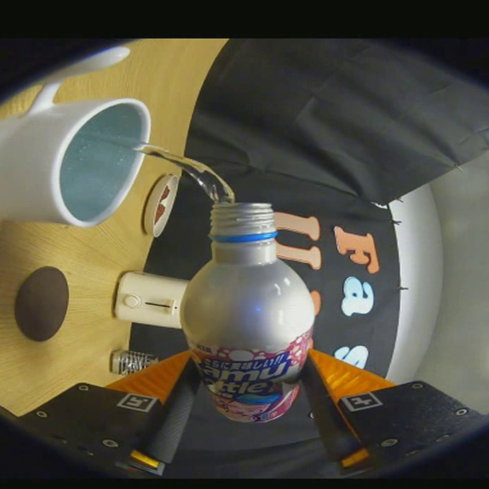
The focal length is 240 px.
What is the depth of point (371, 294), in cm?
102.8
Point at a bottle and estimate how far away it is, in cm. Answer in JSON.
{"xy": [246, 303], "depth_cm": 9.3}
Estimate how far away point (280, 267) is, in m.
0.103
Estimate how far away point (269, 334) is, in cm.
9.2
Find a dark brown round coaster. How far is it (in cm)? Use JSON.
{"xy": [44, 281], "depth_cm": 17.8}
